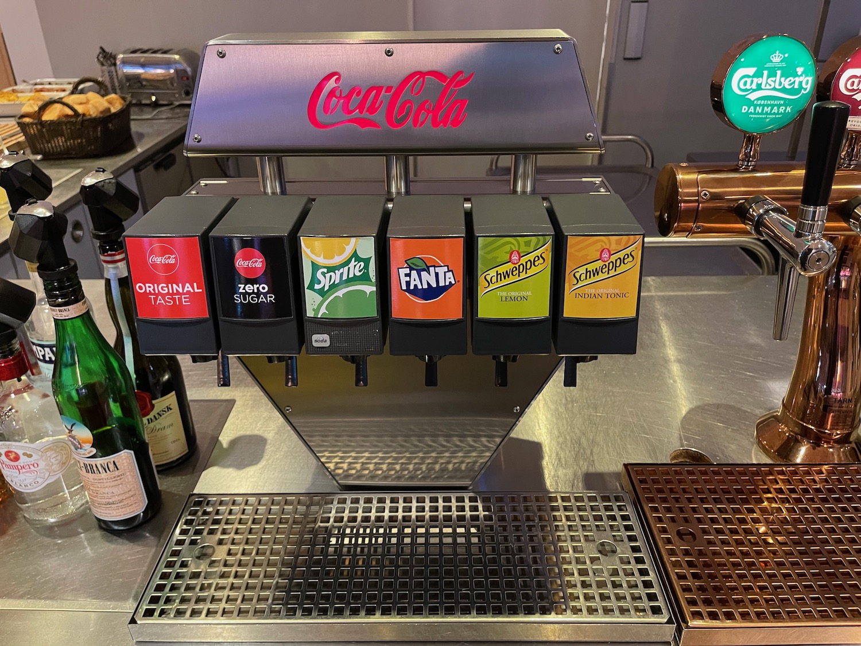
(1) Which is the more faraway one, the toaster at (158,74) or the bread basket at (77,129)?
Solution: The toaster.
